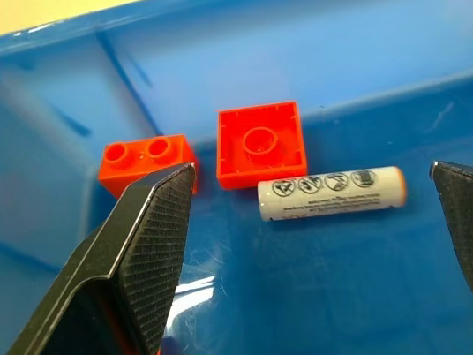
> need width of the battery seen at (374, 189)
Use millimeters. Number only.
15
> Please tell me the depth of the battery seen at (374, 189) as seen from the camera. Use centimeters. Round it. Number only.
12
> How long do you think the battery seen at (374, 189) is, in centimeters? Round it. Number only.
5
